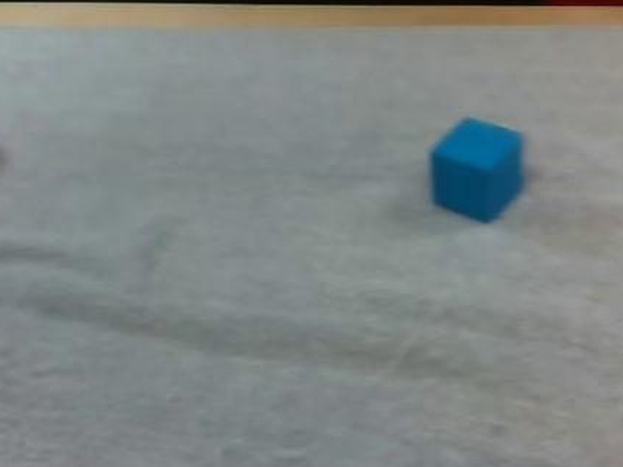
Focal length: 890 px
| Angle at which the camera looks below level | 39 deg |
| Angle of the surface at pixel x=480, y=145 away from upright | 88 deg |
